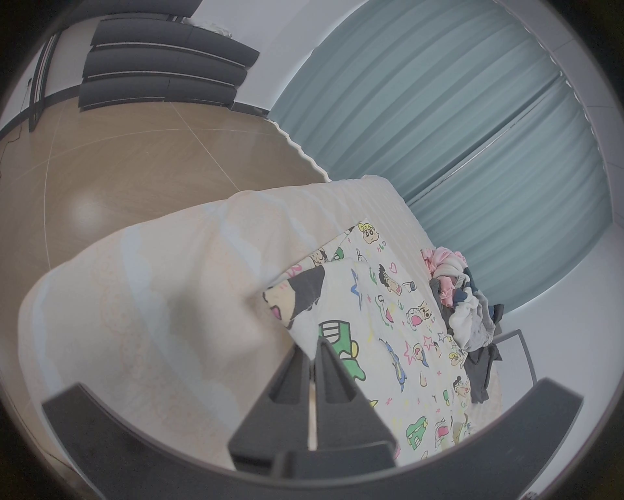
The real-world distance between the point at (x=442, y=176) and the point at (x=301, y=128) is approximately 136cm.
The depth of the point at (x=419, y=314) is 27cm.
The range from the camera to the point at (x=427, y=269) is 53cm.
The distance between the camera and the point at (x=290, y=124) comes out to 148cm.
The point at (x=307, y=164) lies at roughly 148cm from the camera.
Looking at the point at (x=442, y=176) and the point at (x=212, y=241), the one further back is the point at (x=442, y=176).
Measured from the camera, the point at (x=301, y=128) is 146cm away.
